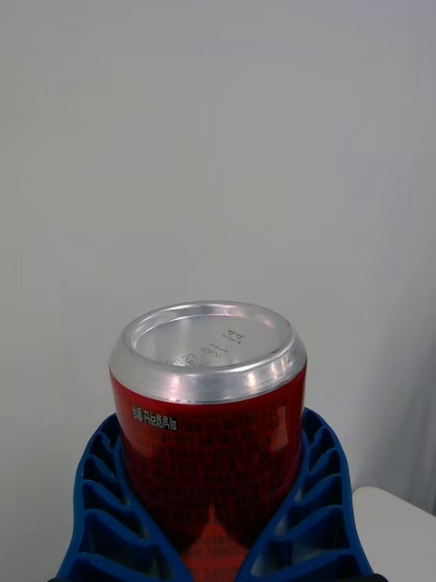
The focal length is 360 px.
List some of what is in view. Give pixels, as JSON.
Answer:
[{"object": "red can", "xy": [214, 418]}]

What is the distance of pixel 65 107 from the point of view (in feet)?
0.625

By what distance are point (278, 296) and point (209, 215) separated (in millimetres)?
120

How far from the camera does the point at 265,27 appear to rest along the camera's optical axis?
26.4cm

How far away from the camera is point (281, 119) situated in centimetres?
29.8

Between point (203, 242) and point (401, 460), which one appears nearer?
point (203, 242)

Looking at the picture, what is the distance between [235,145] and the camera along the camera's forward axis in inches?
10.62

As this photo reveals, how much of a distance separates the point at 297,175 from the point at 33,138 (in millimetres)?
223

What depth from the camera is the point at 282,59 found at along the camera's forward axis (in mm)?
284

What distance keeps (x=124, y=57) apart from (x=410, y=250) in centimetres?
48.5

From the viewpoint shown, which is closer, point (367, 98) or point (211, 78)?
point (211, 78)

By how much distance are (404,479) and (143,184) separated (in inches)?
34.67

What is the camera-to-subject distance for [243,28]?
0.252 m

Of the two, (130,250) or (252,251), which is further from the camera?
(252,251)

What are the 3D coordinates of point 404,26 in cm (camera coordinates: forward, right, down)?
(38.6, 20.5, -28.9)

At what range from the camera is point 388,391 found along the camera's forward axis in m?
0.610

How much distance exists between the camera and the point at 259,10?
0.257 meters

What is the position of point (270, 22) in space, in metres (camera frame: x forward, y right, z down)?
(0.267, 0.040, -0.204)
